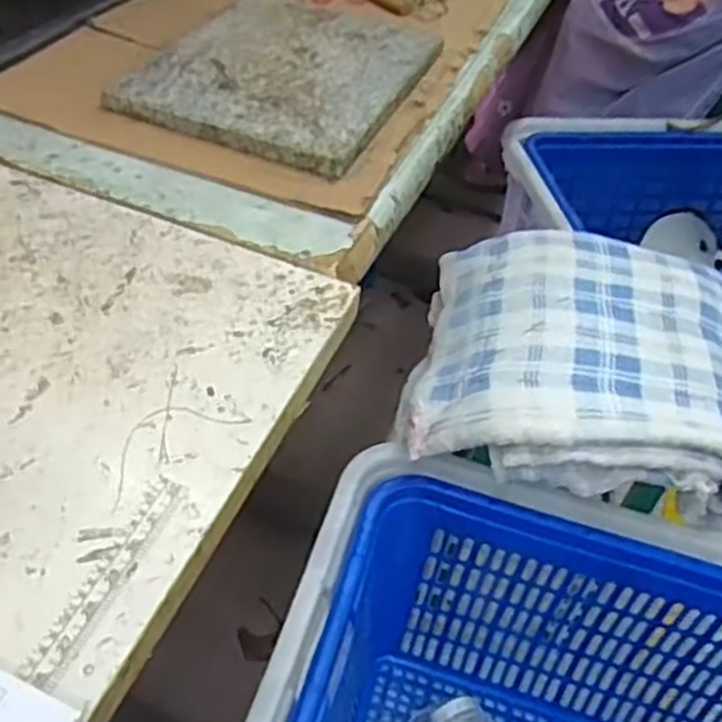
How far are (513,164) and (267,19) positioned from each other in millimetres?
725

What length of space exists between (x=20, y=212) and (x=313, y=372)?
0.346 meters

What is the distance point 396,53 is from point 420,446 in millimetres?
520

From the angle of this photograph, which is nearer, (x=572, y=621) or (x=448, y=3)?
(x=572, y=621)

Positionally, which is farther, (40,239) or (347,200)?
(347,200)

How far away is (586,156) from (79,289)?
1405 mm

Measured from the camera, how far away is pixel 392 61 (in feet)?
3.472

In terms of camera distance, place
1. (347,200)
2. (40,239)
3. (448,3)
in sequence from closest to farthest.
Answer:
(40,239) → (347,200) → (448,3)

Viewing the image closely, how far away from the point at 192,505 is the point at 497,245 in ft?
2.580

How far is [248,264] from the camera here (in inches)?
30.16

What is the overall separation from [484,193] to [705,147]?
0.551m

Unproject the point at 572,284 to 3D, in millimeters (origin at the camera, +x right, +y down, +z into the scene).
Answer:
(294, -107, 1145)

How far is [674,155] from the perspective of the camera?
190.4 cm

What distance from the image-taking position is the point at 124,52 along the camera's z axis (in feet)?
3.369

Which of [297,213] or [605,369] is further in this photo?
[605,369]

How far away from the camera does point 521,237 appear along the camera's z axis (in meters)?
1.241

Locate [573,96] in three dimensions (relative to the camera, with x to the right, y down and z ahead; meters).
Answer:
(0.503, -0.627, 1.943)

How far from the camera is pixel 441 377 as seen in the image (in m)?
1.051

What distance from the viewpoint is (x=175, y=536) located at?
1.799 ft

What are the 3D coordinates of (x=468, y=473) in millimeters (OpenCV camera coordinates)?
(137, 144, 1043)

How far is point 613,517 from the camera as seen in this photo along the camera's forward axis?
1.051 metres

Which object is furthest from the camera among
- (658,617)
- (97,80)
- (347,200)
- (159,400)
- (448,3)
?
(448,3)

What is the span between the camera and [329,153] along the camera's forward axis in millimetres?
872
